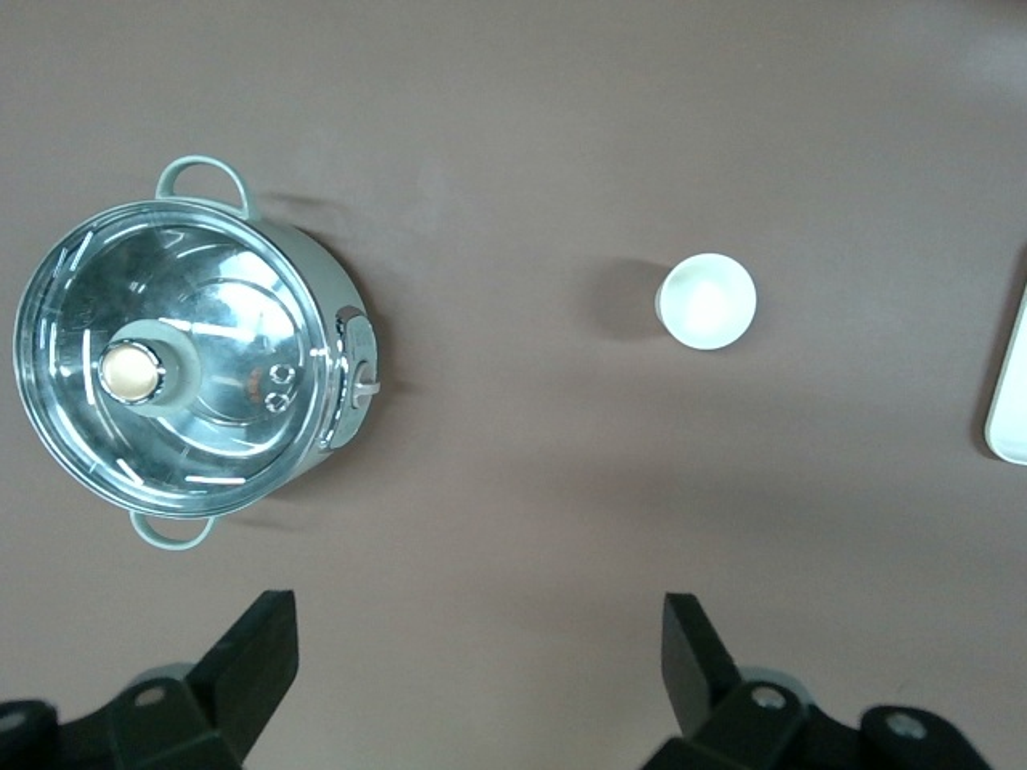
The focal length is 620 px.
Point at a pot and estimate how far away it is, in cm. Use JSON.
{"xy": [148, 348], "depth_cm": 41.5}
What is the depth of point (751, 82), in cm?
55.8
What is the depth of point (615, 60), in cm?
55.8
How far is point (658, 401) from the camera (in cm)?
60.0
